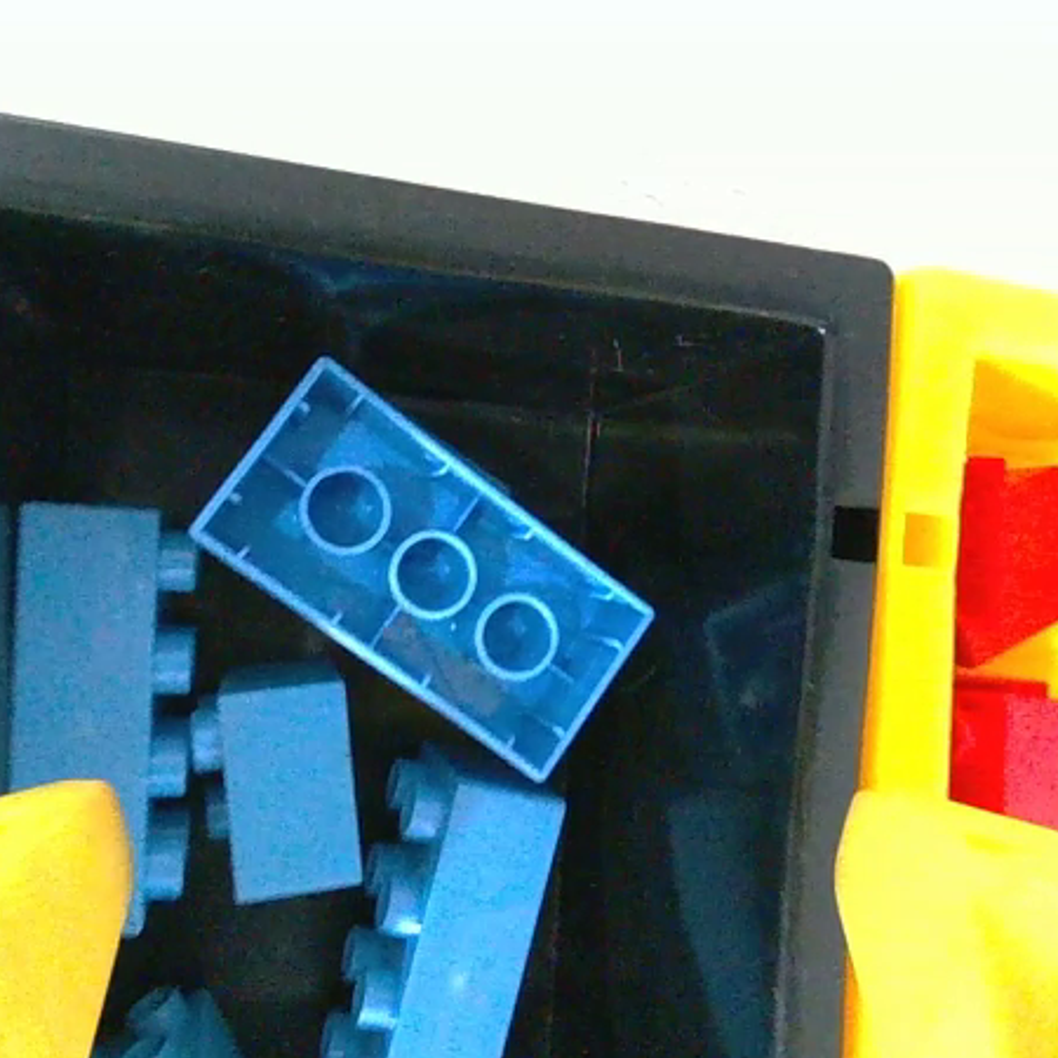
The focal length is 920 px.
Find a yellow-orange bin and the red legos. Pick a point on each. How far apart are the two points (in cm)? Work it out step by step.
Yellow-orange bin: at (927, 412), depth ≈ 11.6 cm
Red legos: at (1028, 553), depth ≈ 19.2 cm
Difference in the image plane ≈ 6.2 cm
Depth difference = 19.2 − 11.6 = 7.6 cm
Total distance = √(difference in the image plane² + depth difference²) = √(6.2² + 7.6²) = 9.8 cm
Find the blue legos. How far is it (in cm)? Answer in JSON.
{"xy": [419, 565], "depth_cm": 13.8}
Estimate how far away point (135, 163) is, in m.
0.093
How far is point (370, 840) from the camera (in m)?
0.170
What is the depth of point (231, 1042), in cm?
16.5
